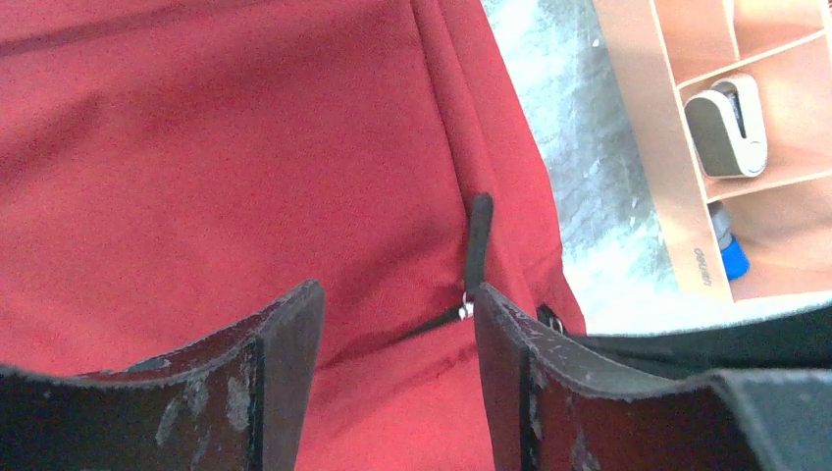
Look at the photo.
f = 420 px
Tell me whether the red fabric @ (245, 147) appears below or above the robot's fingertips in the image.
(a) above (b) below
a
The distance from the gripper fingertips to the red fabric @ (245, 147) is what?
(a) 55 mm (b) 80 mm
b
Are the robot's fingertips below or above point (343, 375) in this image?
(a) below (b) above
b
